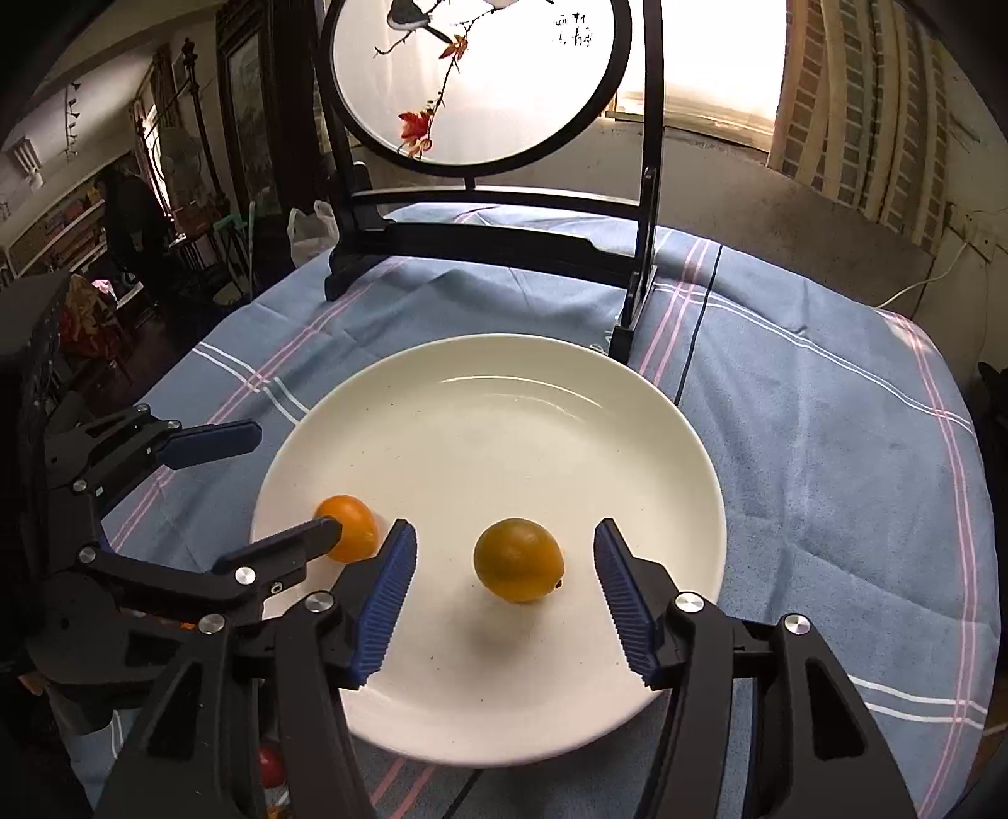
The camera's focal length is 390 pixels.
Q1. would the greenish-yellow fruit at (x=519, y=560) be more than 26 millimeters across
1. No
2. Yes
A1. 2

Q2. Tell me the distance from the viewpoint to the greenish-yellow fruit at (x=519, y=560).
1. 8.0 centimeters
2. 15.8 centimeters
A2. 2

